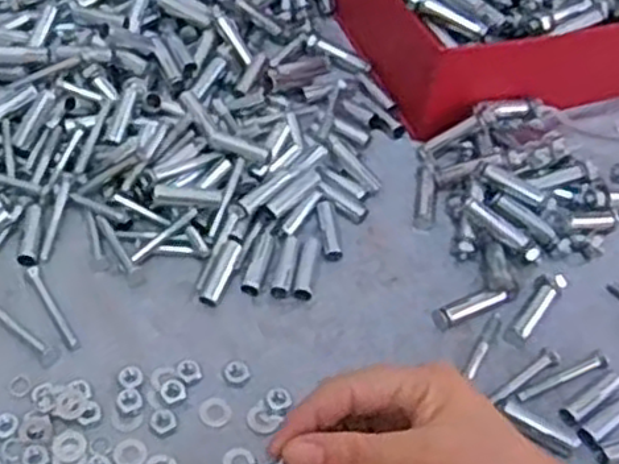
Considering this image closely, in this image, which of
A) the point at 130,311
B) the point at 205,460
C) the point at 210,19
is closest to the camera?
the point at 205,460

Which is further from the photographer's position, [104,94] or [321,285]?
[104,94]

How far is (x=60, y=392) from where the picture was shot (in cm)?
43.9

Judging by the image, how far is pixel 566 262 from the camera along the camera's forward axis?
0.525 m

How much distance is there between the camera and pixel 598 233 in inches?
21.01

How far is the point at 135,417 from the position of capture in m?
0.437

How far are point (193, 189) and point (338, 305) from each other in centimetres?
10.8

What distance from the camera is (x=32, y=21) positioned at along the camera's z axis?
590 millimetres

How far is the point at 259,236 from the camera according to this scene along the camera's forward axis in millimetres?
510

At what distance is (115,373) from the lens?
1.482 ft

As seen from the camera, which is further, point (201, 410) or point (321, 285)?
point (321, 285)

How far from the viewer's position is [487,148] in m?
0.562

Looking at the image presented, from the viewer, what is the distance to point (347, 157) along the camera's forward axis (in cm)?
54.7

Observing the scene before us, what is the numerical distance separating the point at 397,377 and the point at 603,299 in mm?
194

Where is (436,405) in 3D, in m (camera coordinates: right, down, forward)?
(0.053, 0.073, 0.368)

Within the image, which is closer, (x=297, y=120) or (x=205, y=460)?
(x=205, y=460)

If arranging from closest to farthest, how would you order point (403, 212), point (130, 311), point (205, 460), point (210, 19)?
point (205, 460) → point (130, 311) → point (403, 212) → point (210, 19)

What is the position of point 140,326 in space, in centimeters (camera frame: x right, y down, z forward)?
(-9.3, 5.2, 47.3)

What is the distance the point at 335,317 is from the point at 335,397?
0.121 m

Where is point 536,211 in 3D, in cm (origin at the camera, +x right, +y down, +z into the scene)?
(13.5, -1.2, 52.8)

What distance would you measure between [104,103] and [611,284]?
32.7 centimetres

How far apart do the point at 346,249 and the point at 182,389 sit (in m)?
0.132

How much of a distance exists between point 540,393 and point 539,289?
66 millimetres
